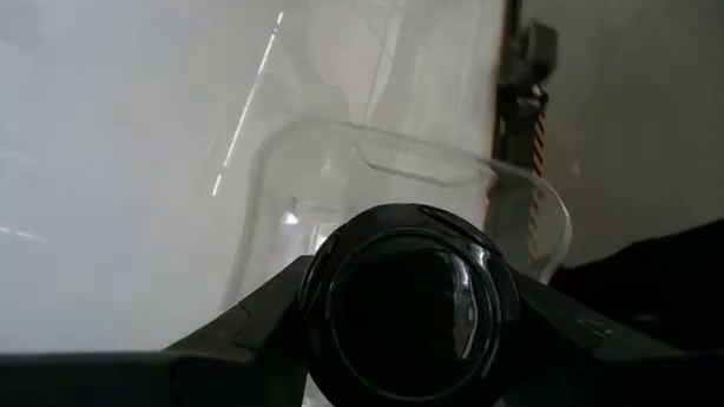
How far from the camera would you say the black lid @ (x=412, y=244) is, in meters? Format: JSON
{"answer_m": 0.080}

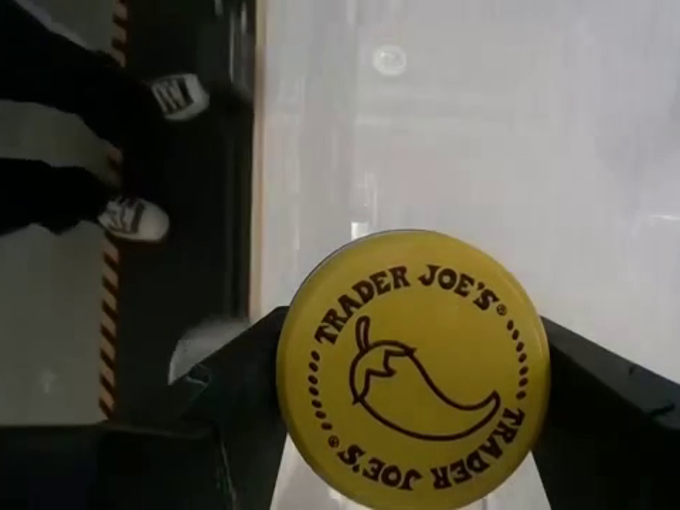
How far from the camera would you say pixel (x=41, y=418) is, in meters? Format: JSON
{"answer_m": 1.247}

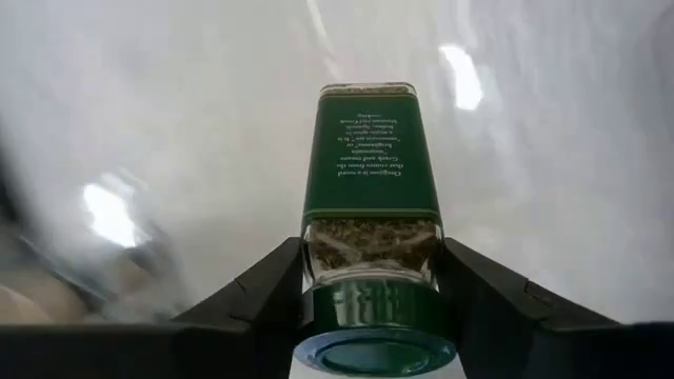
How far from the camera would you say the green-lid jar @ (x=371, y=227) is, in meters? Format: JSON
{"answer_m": 0.094}

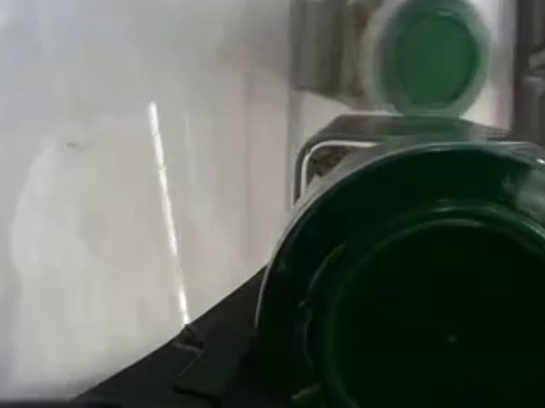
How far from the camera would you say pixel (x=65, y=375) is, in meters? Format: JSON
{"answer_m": 0.307}

